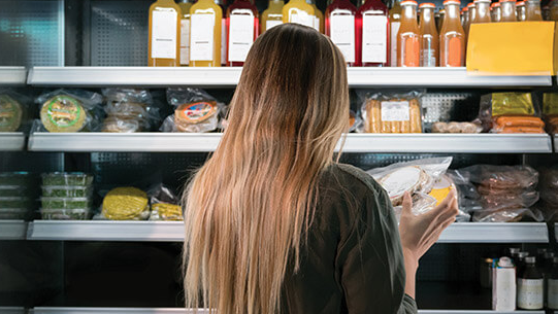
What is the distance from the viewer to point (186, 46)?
221 cm

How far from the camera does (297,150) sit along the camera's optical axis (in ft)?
3.91

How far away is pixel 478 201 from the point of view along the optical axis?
88.1 inches

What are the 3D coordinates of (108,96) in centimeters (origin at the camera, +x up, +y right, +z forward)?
(21, -60, 233)

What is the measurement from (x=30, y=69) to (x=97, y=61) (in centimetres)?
46

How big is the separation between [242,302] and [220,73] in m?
1.00

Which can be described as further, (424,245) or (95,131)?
(95,131)

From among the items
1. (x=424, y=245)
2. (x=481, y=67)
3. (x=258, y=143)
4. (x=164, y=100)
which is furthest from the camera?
(x=164, y=100)

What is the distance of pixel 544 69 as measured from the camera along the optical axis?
6.49 ft

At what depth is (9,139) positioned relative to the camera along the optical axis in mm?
2014

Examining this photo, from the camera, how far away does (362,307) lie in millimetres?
1172

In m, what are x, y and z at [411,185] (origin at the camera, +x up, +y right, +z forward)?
(-0.09, 0.42, 2.05)

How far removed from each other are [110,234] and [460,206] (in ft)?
3.88

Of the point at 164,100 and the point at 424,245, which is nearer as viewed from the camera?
the point at 424,245

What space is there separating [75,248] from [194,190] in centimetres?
144

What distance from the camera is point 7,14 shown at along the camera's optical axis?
207cm

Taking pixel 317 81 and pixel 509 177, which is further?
pixel 509 177

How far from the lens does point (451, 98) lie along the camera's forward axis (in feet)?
8.30

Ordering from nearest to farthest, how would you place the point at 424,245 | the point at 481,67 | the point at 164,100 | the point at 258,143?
the point at 258,143 < the point at 424,245 < the point at 481,67 < the point at 164,100

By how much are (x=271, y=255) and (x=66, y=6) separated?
5.48 ft

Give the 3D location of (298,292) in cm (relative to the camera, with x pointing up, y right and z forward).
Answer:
(-26, 4, 121)

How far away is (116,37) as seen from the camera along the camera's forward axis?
2.58 meters

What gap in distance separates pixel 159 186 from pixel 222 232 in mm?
1221
